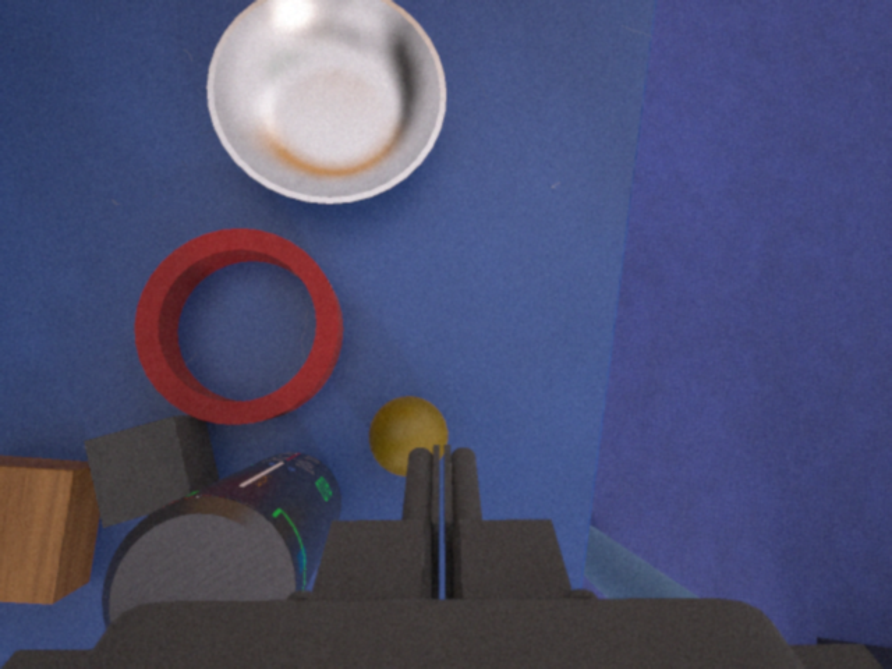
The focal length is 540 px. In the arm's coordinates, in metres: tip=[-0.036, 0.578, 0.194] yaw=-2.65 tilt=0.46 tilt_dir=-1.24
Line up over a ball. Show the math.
Ball: at (406, 431)
Spot straight below the gripper: (419, 438)
Offset right in the image ≈ -0.006 m
Offset up in the image ≈ 0.003 m
Image right, in the arm's axes = (cos(yaw), sin(yaw)) = (cos(-2.65), sin(-2.65)) = (-0.882, -0.472)
Image up, in the arm's axes = (-sin(yaw), cos(yaw)) = (0.472, -0.882)
Move = offset right · image right + offset up · image up = -0.006 · (-0.882, -0.472) + 0.003 · (0.472, -0.882) = (0.007, 0.000) m
Goal = tip + move = (-0.036, 0.578) + (0.007, 0.000) = (-0.029, 0.578) m
Length of the move = √(0.007² + 0.000²) = 0.007 m
Lined up to begin with (within 0.02 m)? 0.007 < 0.02, so yes
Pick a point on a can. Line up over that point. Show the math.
Can: at (229, 538)
Spot straight below the gripper: (419, 438)
Offset right in the image ≈ -0.057 m
Offset up in the image ≈ -0.020 m
Image right, in the arm's axes = (cos(yaw), sin(yaw)) = (cos(-2.65), sin(-2.65)) = (-0.882, -0.472)
Image up, in the arm's axes = (-sin(yaw), cos(yaw)) = (0.472, -0.882)
Move = offset right · image right + offset up · image up = -0.057 · (-0.882, -0.472) + (-0.020) · (0.472, -0.882) = (0.041, 0.045) m
Goal = tip + move = (-0.036, 0.578) + (0.041, 0.045) = (0.005, 0.623) m
Length of the move = √(0.041² + 0.045²) = 0.061 m
Lined up to begin with (within 0.02 m)? 0.061 ≥ 0.02, so no
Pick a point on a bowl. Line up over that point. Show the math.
Bowl: at (326, 96)
Spot straight below the gripper: (419, 438)
Offset right in the image ≈ -0.051 m
Offset up in the image ≈ 0.187 m
Image right, in the arm's axes = (cos(yaw), sin(yaw)) = (cos(-2.65), sin(-2.65)) = (-0.882, -0.472)
Image up, in the arm's axes = (-sin(yaw), cos(yaw)) = (0.472, -0.882)
Move = offset right · image right + offset up · image up = -0.051 · (-0.882, -0.472) + 0.187 · (0.472, -0.882) = (0.133, -0.141) m
Goal = tip + move = (-0.036, 0.578) + (0.133, -0.141) = (0.097, 0.437) m
Length of the move = √(0.133² + (-0.141)²) = 0.194 m
Lined up to begin with (within 0.02 m)? 0.194 ≥ 0.02, so no
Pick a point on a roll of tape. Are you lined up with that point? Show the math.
Roll of tape: at (172, 301)
Spot straight below the gripper: (419, 438)
Offset right in the image ≈ -0.125 m
Offset up in the image ≈ 0.068 m
Image right, in the arm's axes = (cos(yaw), sin(yaw)) = (cos(-2.65), sin(-2.65)) = (-0.882, -0.472)
Image up, in the arm's axes = (-sin(yaw), cos(yaw)) = (0.472, -0.882)
Move = offset right · image right + offset up · image up = -0.125 · (-0.882, -0.472) + 0.068 · (0.472, -0.882) = (0.142, -0.001) m
Goal = tip + move = (-0.036, 0.578) + (0.142, -0.001) = (0.106, 0.577) m
Length of the move = √(0.142² + (-0.001)²) = 0.142 m
Lined up (within 0.02 m)? 0.142 ≥ 0.02, so no
